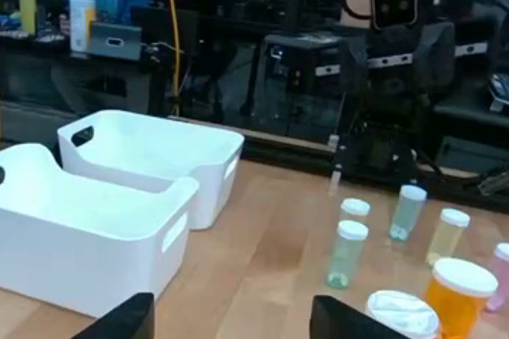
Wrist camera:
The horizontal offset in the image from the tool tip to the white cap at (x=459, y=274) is 0.192 metres to the right.
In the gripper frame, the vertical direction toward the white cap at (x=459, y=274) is down.
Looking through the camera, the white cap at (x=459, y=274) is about 0.347 metres away.
